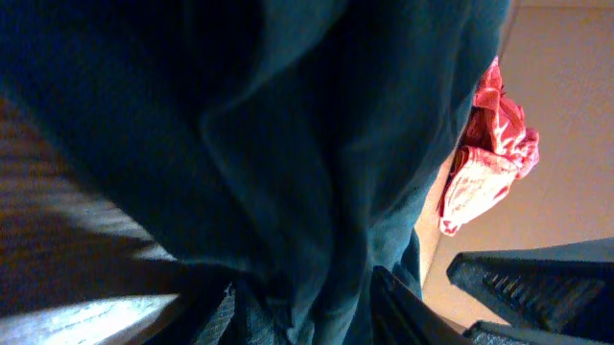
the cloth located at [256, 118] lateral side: left
